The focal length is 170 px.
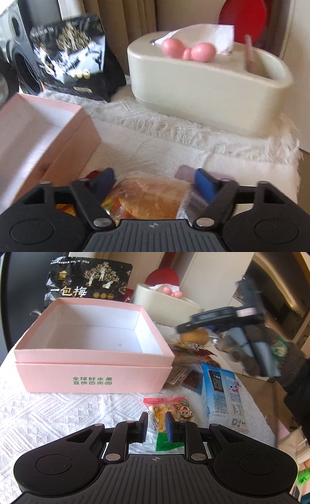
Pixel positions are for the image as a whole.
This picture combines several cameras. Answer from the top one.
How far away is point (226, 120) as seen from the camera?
0.710 ft

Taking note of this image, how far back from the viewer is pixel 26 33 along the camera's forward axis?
0.509 meters

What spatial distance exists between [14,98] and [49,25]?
6.31 inches

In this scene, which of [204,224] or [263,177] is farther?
[263,177]

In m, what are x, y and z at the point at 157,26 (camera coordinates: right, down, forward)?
(0.009, -0.381, 0.589)

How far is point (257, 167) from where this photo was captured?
0.212 meters

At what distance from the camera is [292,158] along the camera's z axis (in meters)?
0.206

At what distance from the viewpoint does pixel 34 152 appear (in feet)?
0.838

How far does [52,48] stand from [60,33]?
4.9 centimetres

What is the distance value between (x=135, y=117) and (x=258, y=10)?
0.409 m

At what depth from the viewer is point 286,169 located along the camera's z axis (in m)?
0.200

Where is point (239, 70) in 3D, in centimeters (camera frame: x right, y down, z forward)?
(10.9, -7.2, 19.7)

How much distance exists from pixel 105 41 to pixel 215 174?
0.251 m

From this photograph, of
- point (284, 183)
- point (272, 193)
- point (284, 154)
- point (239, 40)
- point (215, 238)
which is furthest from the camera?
point (239, 40)

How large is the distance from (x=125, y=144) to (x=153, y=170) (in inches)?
2.43

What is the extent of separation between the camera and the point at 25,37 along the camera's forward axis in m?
0.530

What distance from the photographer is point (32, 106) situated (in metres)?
0.280

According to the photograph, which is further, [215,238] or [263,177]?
[263,177]

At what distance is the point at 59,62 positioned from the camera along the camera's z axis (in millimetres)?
303

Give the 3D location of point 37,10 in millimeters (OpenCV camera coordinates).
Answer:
(-410, -411, 406)

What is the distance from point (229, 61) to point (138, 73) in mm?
127

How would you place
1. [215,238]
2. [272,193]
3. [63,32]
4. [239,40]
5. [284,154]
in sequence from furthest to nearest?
[239,40]
[63,32]
[284,154]
[272,193]
[215,238]
